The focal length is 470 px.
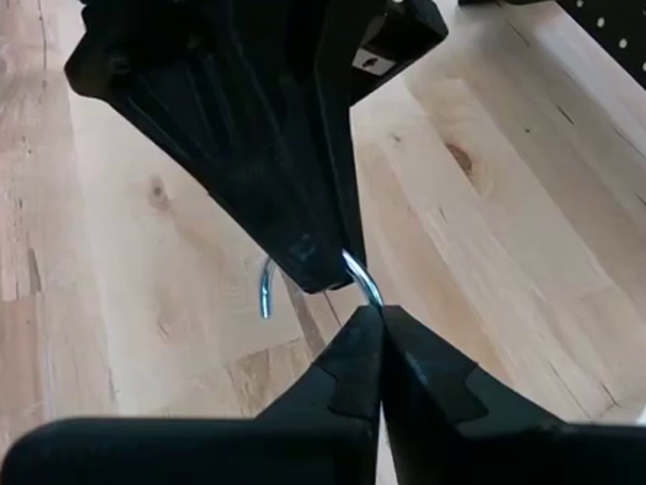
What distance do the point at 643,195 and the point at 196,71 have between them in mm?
304

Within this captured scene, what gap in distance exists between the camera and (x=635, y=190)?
0.299 m

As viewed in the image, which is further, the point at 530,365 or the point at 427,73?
the point at 427,73

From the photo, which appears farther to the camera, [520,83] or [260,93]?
[520,83]

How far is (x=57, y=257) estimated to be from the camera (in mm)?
246

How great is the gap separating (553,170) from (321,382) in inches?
11.40

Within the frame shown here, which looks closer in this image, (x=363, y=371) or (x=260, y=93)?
(x=363, y=371)

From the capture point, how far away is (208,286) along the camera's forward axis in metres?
0.243

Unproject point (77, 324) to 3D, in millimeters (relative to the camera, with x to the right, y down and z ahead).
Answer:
(-118, 40, 228)

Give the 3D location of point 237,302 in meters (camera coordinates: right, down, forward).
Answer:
(-0.043, 0.031, 0.240)

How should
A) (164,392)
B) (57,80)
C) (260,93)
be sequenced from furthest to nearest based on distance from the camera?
(57,80) → (164,392) → (260,93)

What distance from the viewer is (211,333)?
230 mm

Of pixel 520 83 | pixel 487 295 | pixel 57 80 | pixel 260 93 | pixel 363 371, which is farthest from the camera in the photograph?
pixel 520 83

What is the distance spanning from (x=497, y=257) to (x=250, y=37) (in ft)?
0.683

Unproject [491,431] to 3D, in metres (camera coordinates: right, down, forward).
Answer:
(0.019, 0.022, 0.053)

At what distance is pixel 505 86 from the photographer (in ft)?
1.128

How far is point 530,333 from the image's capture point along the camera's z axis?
24.2 centimetres

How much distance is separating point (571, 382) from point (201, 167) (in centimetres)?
21.0

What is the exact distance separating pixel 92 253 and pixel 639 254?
31.1 centimetres

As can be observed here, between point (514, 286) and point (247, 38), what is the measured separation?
0.210m

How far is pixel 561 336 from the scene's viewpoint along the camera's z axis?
0.242 metres

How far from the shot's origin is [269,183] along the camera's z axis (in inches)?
4.35

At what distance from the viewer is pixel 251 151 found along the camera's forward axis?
11.0 centimetres
